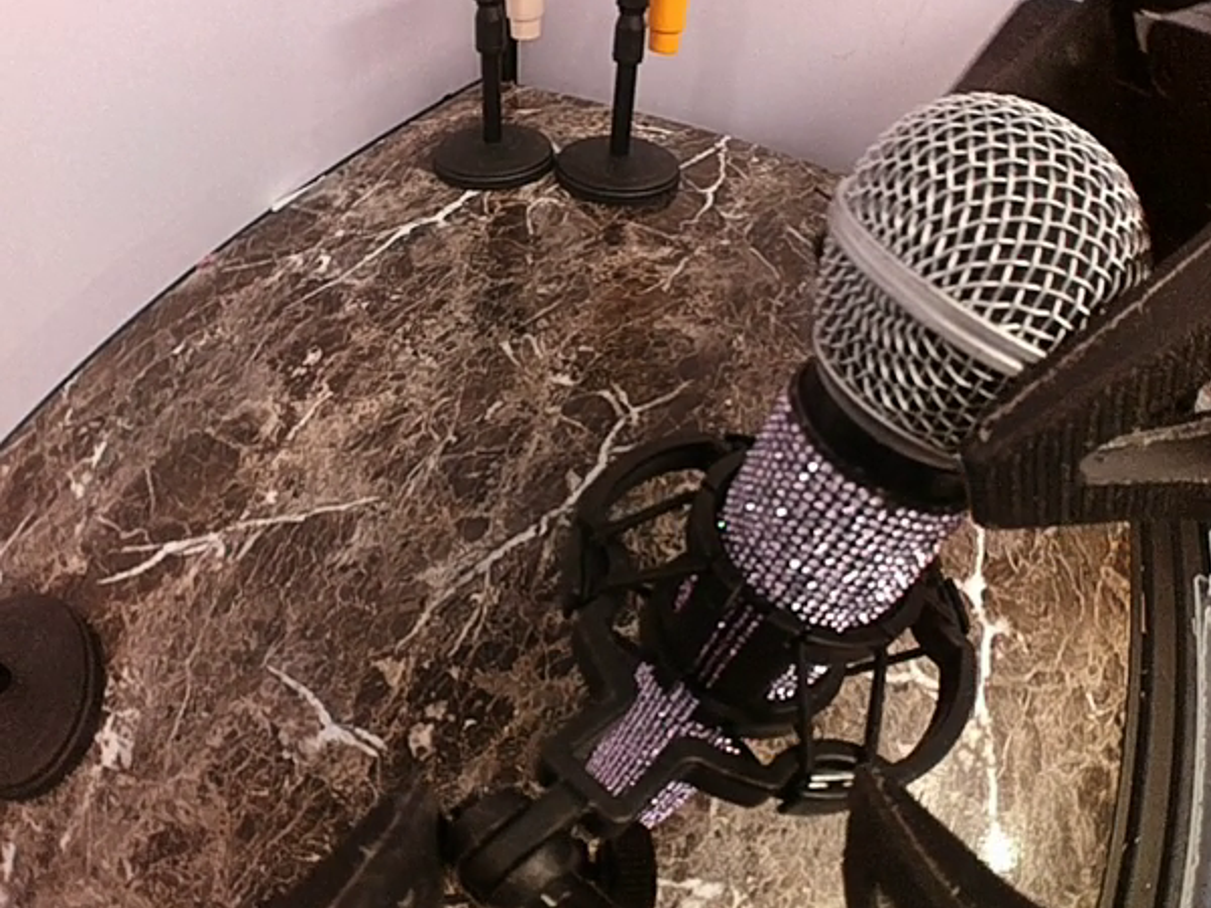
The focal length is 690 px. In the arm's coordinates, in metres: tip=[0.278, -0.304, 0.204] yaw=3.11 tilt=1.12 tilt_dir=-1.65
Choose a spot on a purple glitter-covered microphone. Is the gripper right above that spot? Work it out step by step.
Purple glitter-covered microphone: pixel (989, 224)
Where the gripper would land: (599, 894)
Error right in the image: about 0.036 m
Error up in the image: about 0.051 m
Image right, in the arm's axes = (cos(yaw), sin(yaw)) = (cos(3.11), sin(3.11)) = (-1.000, 0.032)
Image up, in the arm's axes = (-sin(yaw), cos(yaw)) = (-0.032, -1.000)
Move = error right * image right + error up * image up = 0.036 * (-1.000, 0.032) + 0.051 * (-0.032, -1.000) = (-0.038, -0.050) m
Target = tip + move = (0.278, -0.304) + (-0.038, -0.050) = (0.240, -0.354) m
Distance to move = sqrt((-0.038)^2 + (-0.050)^2) = 0.063 m
Lined up (within 0.02 m)? 0.063 >= 0.02, so no
